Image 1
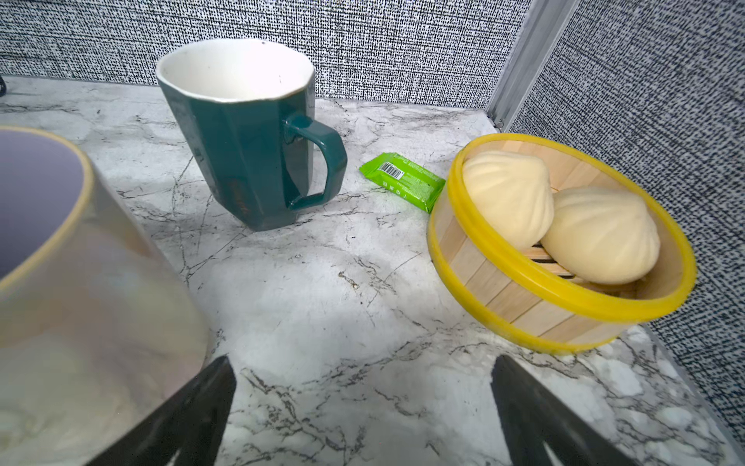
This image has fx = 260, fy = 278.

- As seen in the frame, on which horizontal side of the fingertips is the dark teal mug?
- Left.
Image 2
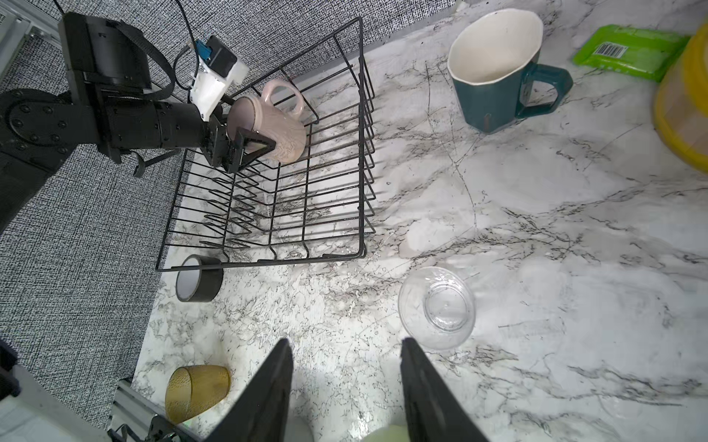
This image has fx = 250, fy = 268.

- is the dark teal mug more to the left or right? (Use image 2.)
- Right.
